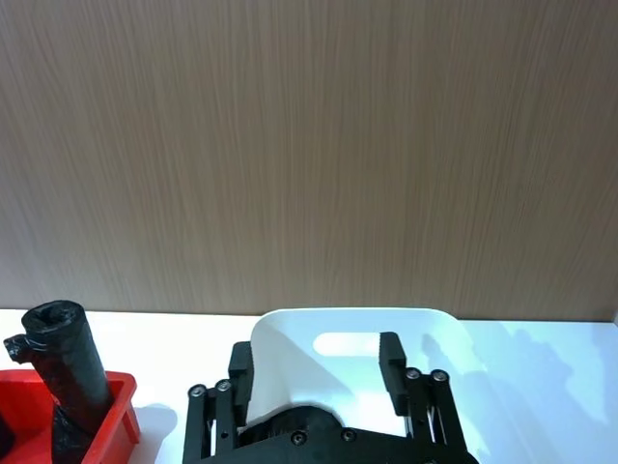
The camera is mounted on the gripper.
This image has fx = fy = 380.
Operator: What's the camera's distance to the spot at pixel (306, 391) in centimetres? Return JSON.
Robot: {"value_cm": 40.5}
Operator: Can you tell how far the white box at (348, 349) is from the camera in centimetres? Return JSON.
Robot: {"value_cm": 38.0}
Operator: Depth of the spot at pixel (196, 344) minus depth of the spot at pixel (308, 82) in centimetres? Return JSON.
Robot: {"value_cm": 10.7}
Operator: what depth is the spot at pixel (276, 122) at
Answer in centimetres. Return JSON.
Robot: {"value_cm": 40.4}
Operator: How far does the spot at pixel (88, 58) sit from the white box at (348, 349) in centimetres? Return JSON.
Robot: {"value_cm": 39.7}
